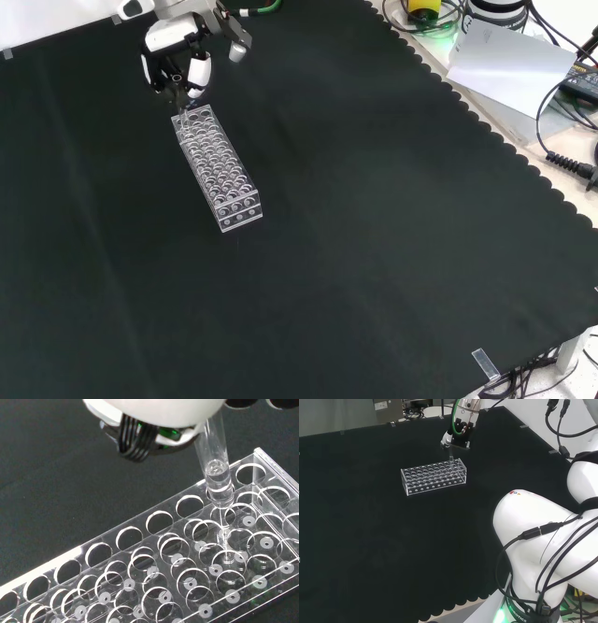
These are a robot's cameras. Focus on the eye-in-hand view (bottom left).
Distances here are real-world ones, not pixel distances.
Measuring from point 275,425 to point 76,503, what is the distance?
9.20 inches

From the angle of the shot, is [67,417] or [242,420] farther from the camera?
[67,417]

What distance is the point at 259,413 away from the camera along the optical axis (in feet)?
1.06

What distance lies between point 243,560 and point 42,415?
36.2cm

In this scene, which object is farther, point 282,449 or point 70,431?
point 70,431

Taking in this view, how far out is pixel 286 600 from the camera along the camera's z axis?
21.7 centimetres

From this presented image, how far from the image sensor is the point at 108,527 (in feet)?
0.97

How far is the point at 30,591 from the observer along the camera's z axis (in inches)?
10.77

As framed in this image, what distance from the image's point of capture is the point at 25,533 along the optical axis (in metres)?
0.32

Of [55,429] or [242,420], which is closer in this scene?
[242,420]

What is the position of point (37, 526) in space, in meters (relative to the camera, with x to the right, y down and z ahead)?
(-0.126, 0.017, 0.319)

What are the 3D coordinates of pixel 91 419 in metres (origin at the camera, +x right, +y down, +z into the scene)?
(-0.082, -0.128, 0.398)

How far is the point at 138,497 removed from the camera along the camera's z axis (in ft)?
1.00

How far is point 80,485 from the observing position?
0.34 metres

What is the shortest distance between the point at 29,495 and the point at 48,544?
0.08 metres

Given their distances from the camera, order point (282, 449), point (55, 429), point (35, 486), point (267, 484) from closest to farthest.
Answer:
point (267, 484) < point (282, 449) < point (35, 486) < point (55, 429)

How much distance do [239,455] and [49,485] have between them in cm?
22.2

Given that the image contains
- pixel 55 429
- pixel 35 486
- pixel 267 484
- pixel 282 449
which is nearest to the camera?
pixel 267 484

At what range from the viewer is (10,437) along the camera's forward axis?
1.393 feet

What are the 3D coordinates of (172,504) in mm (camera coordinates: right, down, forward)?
(16, -5, 205)

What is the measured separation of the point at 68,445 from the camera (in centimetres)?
38.1

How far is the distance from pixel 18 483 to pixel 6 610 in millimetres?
163

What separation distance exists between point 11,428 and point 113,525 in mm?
263
